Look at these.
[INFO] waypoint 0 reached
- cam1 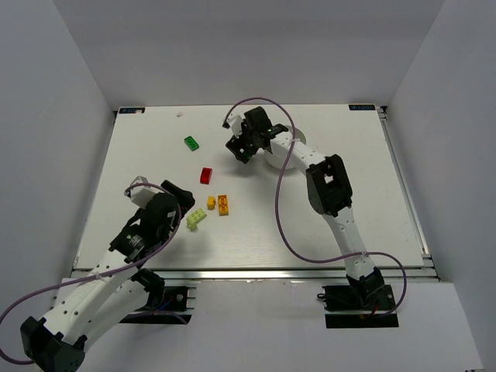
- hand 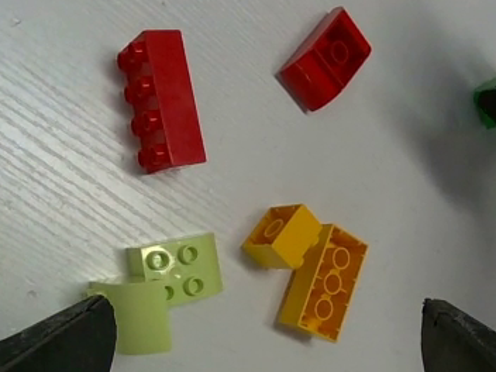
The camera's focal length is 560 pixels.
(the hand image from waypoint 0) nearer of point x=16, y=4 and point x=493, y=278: Point x=16, y=4
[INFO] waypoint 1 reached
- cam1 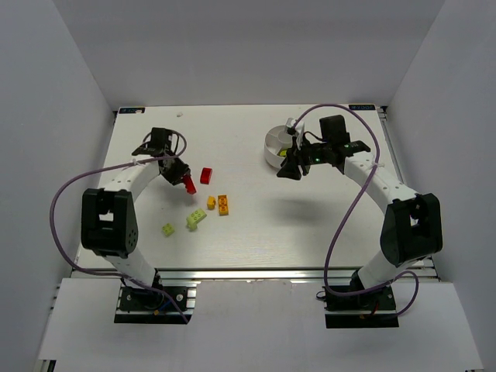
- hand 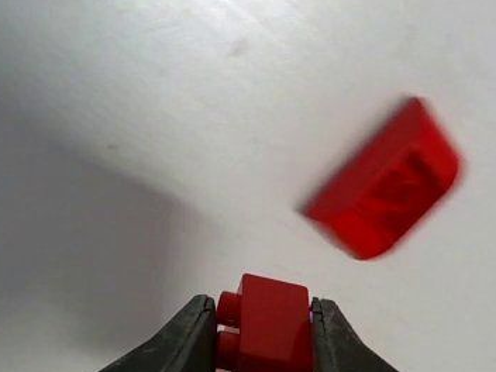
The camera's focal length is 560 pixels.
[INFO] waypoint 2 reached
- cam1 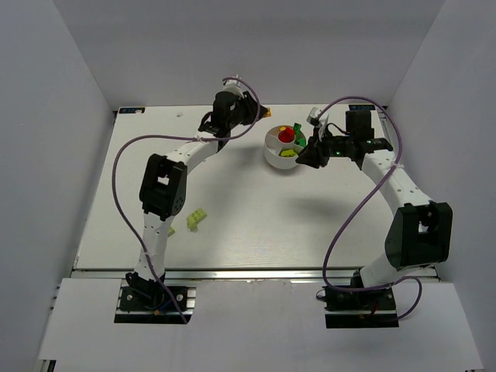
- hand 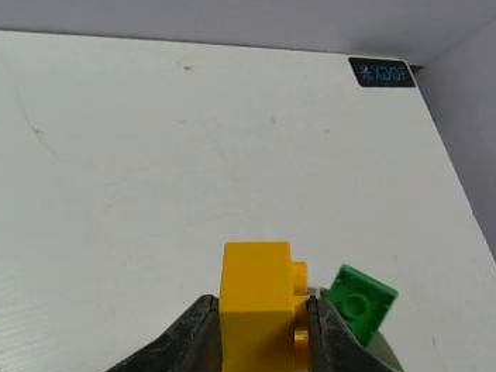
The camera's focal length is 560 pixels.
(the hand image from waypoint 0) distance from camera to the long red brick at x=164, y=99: 266 mm
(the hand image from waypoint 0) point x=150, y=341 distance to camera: 235 mm
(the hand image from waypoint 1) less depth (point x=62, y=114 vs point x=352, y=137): Point x=62, y=114
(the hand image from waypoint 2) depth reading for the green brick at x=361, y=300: 270 mm
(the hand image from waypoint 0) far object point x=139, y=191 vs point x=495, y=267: Point x=495, y=267
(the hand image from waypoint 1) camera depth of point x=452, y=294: 270 mm
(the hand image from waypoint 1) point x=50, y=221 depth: 192 mm
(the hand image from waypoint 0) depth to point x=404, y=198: 386 mm
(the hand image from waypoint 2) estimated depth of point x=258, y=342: 141 mm
